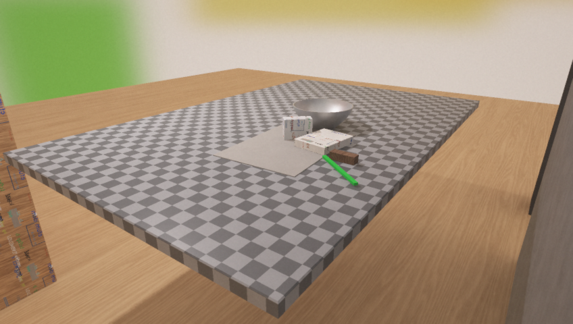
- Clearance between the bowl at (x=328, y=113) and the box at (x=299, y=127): 0.6 in
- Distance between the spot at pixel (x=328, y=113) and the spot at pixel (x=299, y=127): 3.8 in
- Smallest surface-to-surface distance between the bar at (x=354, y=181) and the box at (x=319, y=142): 0.4 in
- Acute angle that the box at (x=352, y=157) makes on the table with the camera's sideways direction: 36°
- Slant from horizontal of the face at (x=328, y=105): 60°
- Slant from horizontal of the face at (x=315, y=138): 0°
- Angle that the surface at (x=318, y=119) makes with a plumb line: 34°
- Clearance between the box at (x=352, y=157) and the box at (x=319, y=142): 0.7 in
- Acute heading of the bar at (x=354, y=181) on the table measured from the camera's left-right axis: 72°
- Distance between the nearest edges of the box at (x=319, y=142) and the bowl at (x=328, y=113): 0.9 in
